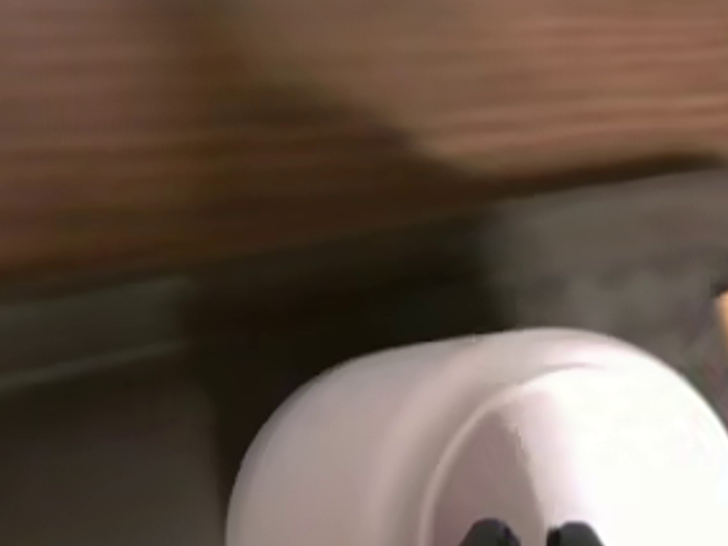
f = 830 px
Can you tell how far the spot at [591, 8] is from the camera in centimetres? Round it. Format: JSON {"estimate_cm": 23}
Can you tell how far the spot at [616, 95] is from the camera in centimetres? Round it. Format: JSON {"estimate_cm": 22}
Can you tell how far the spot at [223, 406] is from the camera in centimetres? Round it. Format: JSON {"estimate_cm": 18}
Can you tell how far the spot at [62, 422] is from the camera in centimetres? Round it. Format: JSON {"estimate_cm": 17}
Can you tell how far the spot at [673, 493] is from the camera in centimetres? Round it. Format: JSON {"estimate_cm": 11}
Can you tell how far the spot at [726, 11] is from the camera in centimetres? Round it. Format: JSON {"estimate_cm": 24}
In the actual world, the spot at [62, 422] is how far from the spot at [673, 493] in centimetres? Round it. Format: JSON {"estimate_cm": 12}
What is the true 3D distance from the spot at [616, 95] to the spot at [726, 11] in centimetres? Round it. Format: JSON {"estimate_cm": 5}
